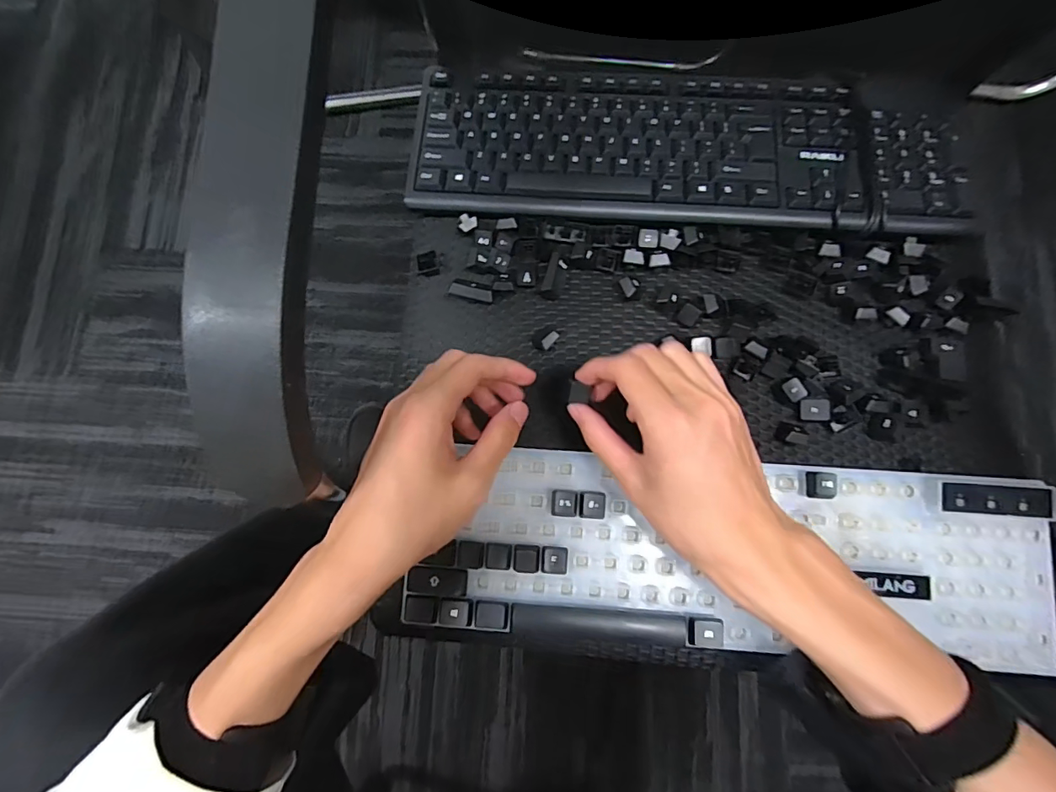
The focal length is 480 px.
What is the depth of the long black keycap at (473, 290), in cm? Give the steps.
Endpoints: (449, 286), (494, 296)
Real size ≈ 3.6 cm
Size in pixels = sqrt((494 - 449)^2 + (296 - 286)^2) = 46 px
Distance = focal length * real size / size in pixels = 480 * 3.6 / 46 = 37.6 cm
